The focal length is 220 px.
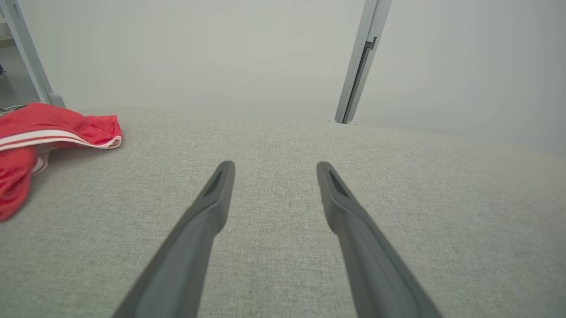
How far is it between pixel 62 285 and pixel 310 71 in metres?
0.65

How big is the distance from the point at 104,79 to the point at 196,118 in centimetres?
53.0

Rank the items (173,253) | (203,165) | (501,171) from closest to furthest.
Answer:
1. (173,253)
2. (203,165)
3. (501,171)

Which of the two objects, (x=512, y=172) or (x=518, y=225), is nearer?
(x=518, y=225)

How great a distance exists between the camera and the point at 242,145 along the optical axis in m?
0.31

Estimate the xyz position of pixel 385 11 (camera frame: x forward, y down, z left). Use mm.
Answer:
(560, -377, -276)

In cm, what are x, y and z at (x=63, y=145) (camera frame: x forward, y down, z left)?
(23.4, -0.8, 25.1)

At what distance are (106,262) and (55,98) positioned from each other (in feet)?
2.90

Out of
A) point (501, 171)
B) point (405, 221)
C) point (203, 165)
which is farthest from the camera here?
point (501, 171)

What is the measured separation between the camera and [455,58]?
2.016 feet

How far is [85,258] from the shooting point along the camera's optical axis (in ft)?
0.53

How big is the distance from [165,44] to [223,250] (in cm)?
65.2

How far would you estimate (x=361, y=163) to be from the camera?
300 millimetres

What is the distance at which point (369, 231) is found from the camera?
68mm

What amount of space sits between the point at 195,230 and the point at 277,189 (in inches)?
6.86

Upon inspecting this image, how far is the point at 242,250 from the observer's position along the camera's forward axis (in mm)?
180

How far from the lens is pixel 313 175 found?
0.27 metres

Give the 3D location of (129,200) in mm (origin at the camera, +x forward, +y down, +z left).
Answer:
(210, 48, 152)

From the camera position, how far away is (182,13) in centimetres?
56.8

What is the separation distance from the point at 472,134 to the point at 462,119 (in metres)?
0.09

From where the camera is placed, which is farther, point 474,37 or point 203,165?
point 474,37

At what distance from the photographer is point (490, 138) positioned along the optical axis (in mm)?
745

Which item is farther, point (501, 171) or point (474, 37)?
point (474, 37)
